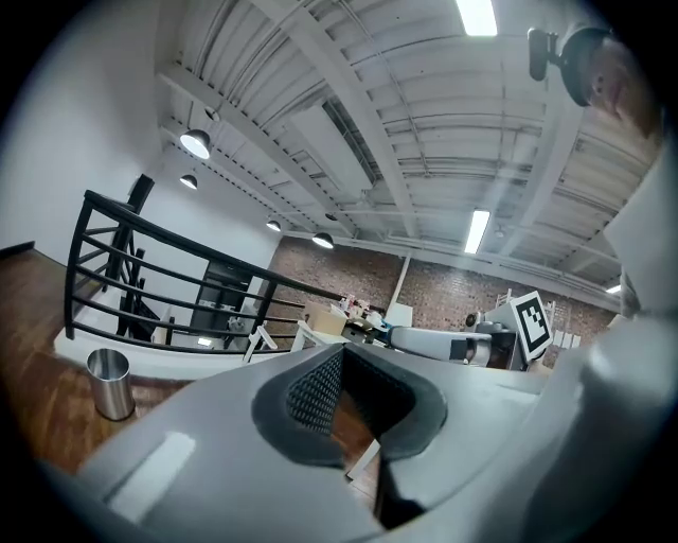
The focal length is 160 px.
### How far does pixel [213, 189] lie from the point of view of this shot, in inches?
roughly 170.2 in

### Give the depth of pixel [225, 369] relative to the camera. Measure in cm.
roughly 103.3 cm

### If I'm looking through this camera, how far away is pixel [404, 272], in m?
roughly 3.641 m

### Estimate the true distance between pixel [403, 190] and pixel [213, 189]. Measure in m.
roughly 5.850 m

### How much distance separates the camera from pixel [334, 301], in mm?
roughly 4542 mm

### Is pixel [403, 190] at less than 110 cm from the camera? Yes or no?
no

